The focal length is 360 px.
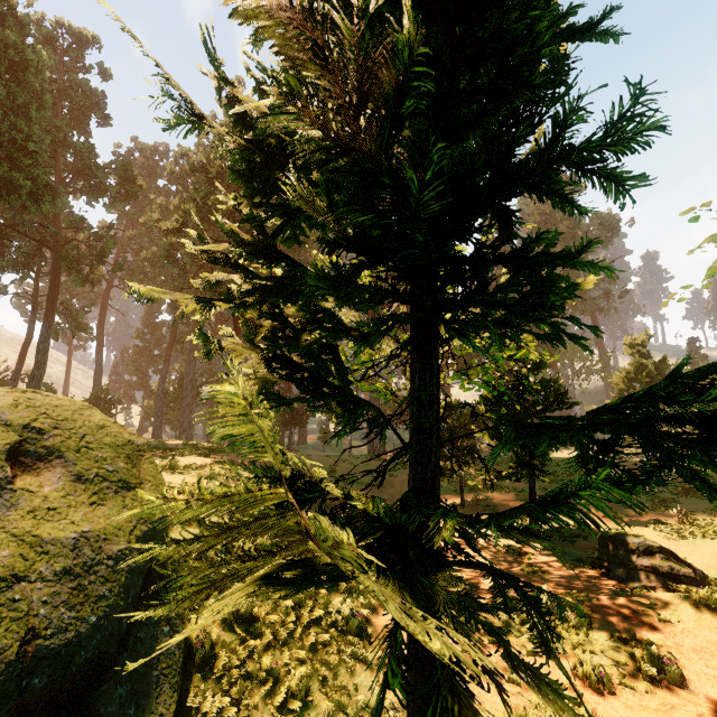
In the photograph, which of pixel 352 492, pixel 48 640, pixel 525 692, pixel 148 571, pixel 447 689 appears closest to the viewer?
pixel 447 689

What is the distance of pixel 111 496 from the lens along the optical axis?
5.48m

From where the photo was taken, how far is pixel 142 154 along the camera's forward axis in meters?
43.9

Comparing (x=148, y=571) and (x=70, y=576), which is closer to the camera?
(x=70, y=576)

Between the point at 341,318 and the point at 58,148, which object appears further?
the point at 58,148

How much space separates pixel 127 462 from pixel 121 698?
10.5 feet

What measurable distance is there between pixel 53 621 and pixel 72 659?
46 cm

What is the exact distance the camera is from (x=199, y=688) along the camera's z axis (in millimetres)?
5055

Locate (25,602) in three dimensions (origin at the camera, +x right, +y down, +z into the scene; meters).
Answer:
(-3.60, 2.64, 3.88)

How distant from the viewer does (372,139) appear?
7.70 ft

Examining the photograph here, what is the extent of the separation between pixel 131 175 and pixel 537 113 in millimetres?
31737

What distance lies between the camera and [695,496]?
21203mm

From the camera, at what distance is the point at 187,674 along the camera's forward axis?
516 cm

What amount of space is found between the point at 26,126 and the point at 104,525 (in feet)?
83.3

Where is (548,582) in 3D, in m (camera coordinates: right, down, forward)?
(5.57, 6.56, 10.52)

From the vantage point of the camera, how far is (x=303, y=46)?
6.42 ft

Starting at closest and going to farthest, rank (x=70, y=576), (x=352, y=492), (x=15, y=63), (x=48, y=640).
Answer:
(x=352, y=492)
(x=48, y=640)
(x=70, y=576)
(x=15, y=63)

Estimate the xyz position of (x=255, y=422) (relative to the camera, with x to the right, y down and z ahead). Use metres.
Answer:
(-0.31, 0.19, 1.07)

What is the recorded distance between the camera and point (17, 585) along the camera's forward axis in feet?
12.9

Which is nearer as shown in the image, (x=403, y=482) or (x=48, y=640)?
(x=48, y=640)

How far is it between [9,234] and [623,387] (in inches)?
2004

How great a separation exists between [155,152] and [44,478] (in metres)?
52.6

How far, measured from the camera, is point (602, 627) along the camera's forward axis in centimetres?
762
